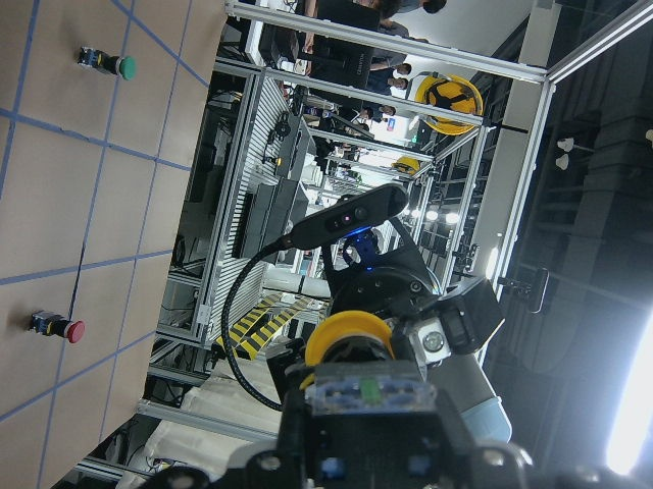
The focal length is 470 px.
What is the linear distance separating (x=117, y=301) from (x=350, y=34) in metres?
0.92

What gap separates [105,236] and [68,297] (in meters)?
0.15

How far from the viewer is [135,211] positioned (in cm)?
107.8

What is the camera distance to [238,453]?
0.12m

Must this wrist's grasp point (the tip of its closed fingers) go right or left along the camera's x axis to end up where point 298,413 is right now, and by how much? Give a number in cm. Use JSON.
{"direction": "left", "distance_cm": 2.1}

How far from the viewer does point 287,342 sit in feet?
0.87

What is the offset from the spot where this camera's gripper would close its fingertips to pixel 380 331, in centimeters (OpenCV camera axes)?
(0.9, -2.1, 4.1)

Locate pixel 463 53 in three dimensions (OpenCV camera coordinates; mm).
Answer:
(379, -545, 1334)

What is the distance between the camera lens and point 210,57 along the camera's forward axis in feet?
4.28

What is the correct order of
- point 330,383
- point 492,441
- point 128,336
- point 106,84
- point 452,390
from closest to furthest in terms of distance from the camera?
point 492,441 → point 330,383 → point 452,390 → point 106,84 → point 128,336

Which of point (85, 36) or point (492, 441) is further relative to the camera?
point (85, 36)

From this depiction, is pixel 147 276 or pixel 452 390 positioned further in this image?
pixel 147 276

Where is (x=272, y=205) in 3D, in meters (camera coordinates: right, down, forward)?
(-0.261, -0.191, 2.187)

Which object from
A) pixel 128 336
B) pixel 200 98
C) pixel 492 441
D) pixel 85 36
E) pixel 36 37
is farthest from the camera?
pixel 200 98

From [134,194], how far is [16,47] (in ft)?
1.49

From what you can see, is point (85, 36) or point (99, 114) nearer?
point (85, 36)

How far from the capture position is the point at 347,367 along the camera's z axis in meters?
0.15

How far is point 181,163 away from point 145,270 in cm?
30.2

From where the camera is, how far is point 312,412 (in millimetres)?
136

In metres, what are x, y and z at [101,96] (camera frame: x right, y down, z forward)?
(-0.404, -0.267, 0.838)

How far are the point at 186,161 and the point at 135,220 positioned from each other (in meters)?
0.28

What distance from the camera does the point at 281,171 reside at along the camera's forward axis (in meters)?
2.61

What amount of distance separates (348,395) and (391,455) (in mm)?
20

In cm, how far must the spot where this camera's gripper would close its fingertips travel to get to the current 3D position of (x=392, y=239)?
23.6

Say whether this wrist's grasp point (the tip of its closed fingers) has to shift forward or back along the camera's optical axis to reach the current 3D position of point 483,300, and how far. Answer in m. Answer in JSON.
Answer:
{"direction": "forward", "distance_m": 0.073}

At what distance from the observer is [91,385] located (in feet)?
3.49

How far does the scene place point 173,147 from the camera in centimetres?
120.6
